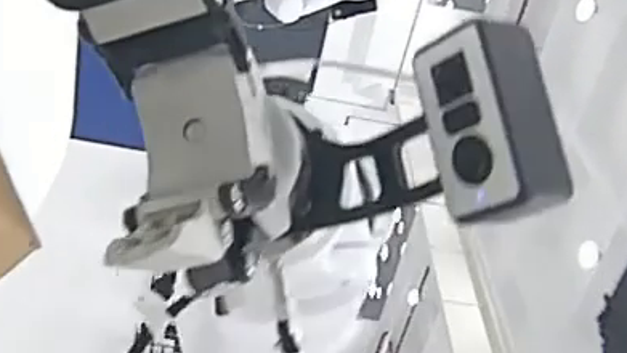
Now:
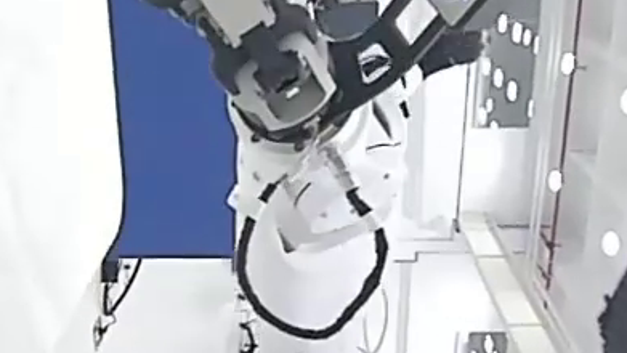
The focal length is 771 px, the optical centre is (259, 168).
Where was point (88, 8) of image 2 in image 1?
out of view
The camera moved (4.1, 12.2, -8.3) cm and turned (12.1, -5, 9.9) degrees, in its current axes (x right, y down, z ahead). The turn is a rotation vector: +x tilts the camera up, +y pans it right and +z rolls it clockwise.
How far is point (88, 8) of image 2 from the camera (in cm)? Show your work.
Same point in image 1: out of view, so can't triangulate
Estimated depth ~ 73.2 cm
